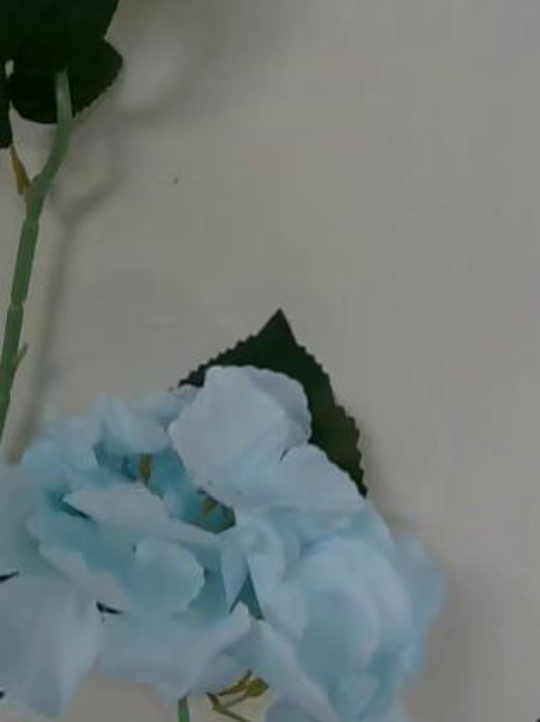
(1) The surface at (354, 592) to the surface at (484, 474), how far, in cm?
Solution: approximately 7.4 centimetres
(2) camera to the surface at (392, 26) distance pls
Answer in cm.
Solution: approximately 20.3 centimetres
(3) Is the gap between the camera and the surface at (416, 209) smaller than 10 centimetres? (Y/N)
Solution: N
(4) Find the distance between the surface at (392, 26) and the surface at (193, 594). Answer in cm.
Solution: approximately 16.8 centimetres
(5) Would the surface at (193, 594) be more than 8 centimetres from the camera in this shot? (Y/N)
Solution: Y
(6) Is it the case that the surface at (484, 474) is closer to the camera than the surface at (238, 505)? (Y/N)
Solution: N
